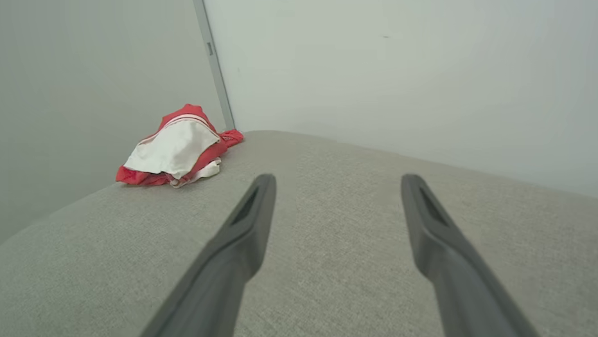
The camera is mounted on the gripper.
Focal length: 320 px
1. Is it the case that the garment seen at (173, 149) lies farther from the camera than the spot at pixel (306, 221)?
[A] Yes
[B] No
A
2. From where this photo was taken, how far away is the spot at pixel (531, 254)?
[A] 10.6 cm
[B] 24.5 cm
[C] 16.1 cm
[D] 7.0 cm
B
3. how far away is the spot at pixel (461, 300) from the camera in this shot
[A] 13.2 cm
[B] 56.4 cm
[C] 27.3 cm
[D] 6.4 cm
D
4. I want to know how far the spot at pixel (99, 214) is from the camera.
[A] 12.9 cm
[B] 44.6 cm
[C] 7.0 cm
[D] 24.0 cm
B
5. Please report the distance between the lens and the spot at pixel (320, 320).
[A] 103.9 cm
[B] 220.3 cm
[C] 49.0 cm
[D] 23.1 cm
D
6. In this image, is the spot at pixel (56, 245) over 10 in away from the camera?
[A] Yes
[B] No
A
